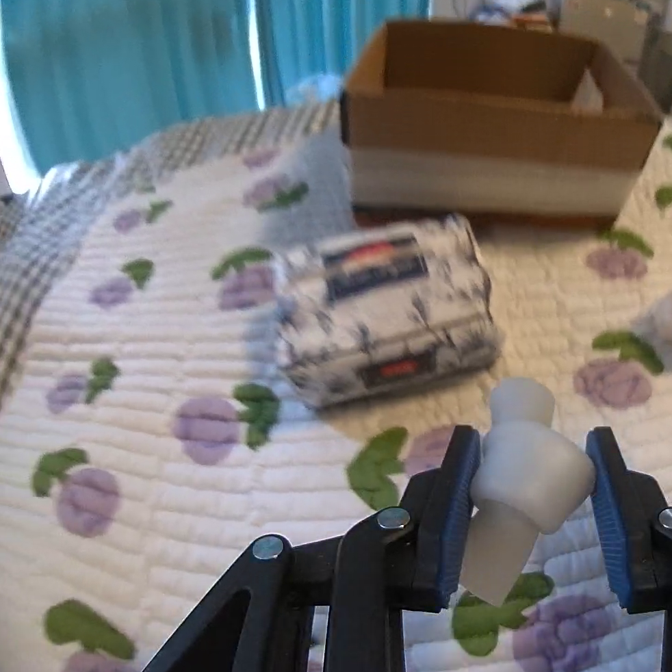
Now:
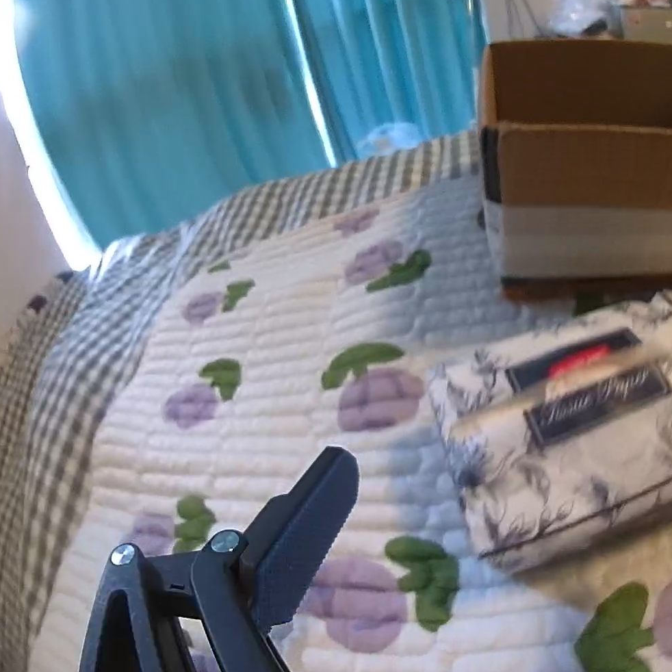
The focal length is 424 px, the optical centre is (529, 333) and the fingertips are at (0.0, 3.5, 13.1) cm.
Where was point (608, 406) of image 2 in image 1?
[381, 280]
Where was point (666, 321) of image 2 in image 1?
[443, 232]
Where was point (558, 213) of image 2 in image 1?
[390, 156]
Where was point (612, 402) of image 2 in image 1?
[385, 277]
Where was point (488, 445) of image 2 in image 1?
[300, 298]
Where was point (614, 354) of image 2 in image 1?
[396, 248]
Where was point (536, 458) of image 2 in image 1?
[327, 308]
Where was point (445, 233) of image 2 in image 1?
[324, 170]
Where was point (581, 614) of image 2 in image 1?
[356, 444]
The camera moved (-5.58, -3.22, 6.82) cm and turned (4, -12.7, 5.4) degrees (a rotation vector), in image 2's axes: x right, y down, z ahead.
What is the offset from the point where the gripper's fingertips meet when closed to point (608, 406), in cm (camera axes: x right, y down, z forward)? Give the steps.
In image 1: (381, 280)
Lens distortion: too large to triangulate
Depth ≈ 14.1 cm
Right of the camera = (x − centre x) × depth / focal length = (608 − 529) × 14.1 / 424 = 2.6 cm
Down from the camera = (y − centre y) × depth / focal length = (406 − 333) × 14.1 / 424 = 2.4 cm
From the fingertips = (right, down, depth) − fingertips = (2.6, 2.4, 14.1) − (0.0, 3.5, 13.1) = (2.6, -1.1, 1.0) cm
Would closing now pinch that exact spot? maybe
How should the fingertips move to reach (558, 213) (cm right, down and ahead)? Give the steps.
In image 1: (390, 156)
Lens distortion: too large to triangulate
Depth ≈ 19.8 cm
Right of the camera ≈ 1.4 cm
Down from the camera ≈ -5.8 cm
From the fingertips = (right, down, depth) − fingertips = (1.4, -5.8, 19.8) − (0.0, 3.5, 13.1) = (1.4, -9.3, 6.7) cm
Would closing now pinch that exact spot? no
